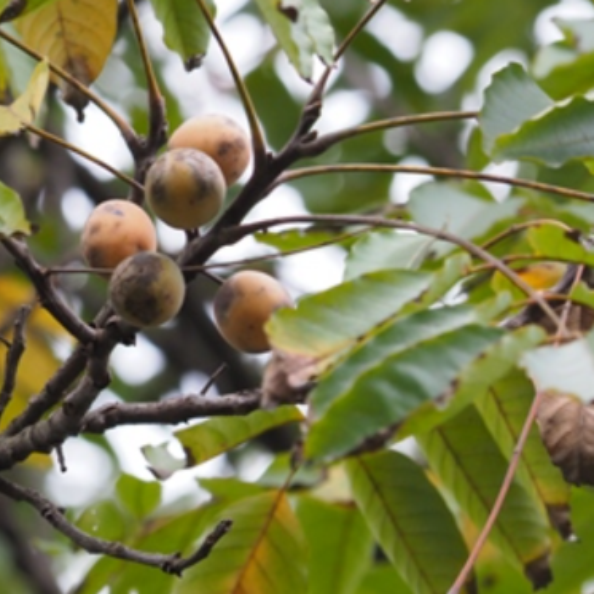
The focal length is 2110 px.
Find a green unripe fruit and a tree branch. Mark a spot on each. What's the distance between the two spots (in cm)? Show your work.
Green unripe fruit: pixel (185, 188), depth ≈ 83.1 cm
Tree branch: pixel (107, 545), depth ≈ 86.2 cm
Gap across the image ≈ 14.7 cm
Depth gap = 86.2 - 83.1 = 3.1 cm
Distance = √(gap across the image² + depth gap²) = √(14.7² + 3.1²) = 15.0 cm
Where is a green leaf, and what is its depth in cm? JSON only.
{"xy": [395, 389], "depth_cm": 70.3}
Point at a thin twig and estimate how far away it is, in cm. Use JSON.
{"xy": [413, 228], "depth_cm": 80.9}
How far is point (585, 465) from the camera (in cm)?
81.6
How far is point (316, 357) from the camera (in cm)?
73.6
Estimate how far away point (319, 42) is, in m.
0.842
